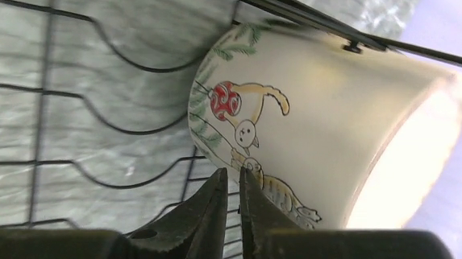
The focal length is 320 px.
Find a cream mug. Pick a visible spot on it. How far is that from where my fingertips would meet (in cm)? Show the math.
Where the fingertips would meet: pixel (232, 176), depth ≈ 14.9 cm
Cream mug: pixel (344, 134), depth ≈ 11.5 cm
Forward = object depth - fingertip depth = 11.5 - 14.9 = -3.4 cm
Right of the fingertips ≈ 4.2 cm
Down from the fingertips ≈ -1.9 cm
Total distance = sqrt(forward^2 + right^2 + down^2) = sqrt((-3.4)^2 + 4.2^2 + (-1.9)^2) = 5.7 cm
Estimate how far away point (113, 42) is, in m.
0.17
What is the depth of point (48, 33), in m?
0.15
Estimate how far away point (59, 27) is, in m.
0.15
